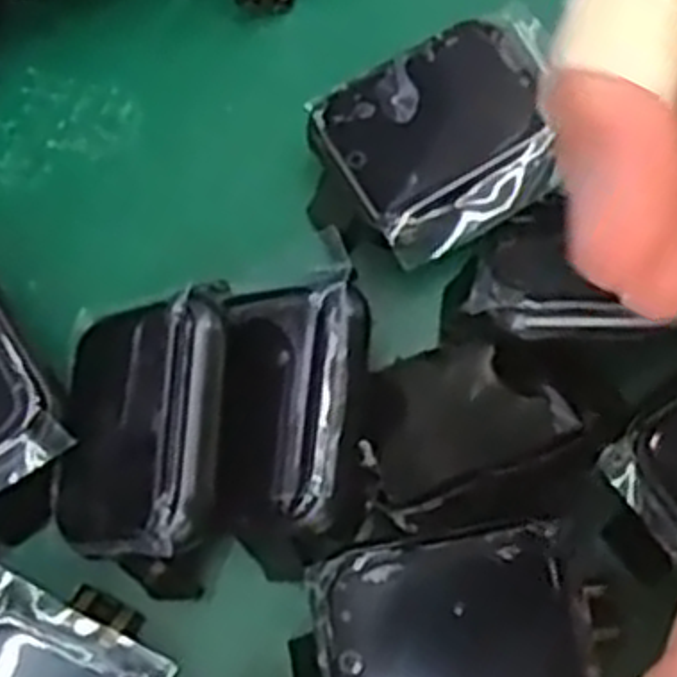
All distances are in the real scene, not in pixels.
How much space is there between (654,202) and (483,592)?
9.0 cm

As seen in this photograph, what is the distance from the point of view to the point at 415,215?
0.205 meters

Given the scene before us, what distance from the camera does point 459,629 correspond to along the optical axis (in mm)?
187

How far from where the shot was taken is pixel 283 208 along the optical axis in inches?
8.98

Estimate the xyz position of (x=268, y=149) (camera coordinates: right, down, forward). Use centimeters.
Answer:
(-1.4, -3.7, 23.3)

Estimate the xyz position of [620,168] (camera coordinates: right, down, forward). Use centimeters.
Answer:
(2.9, -1.7, 11.9)

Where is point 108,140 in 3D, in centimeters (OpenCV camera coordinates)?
(-4.6, -4.0, 23.8)

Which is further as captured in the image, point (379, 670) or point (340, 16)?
point (340, 16)

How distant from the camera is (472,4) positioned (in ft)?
0.773

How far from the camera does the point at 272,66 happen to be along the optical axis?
0.237 metres

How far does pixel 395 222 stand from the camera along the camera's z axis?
205 mm

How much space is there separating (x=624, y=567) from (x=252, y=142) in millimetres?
107

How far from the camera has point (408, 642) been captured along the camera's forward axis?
0.614 feet

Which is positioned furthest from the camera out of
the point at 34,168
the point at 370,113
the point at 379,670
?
the point at 34,168

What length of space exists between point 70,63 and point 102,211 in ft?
0.111

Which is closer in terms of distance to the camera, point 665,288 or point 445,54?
point 665,288

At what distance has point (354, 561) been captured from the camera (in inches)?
7.55

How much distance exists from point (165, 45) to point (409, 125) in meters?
0.060

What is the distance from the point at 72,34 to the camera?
0.803 feet

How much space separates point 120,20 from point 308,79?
4.1cm

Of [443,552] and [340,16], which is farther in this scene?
[340,16]

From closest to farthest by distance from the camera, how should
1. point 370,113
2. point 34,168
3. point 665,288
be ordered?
point 665,288 < point 370,113 < point 34,168

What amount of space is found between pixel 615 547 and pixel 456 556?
0.032 metres
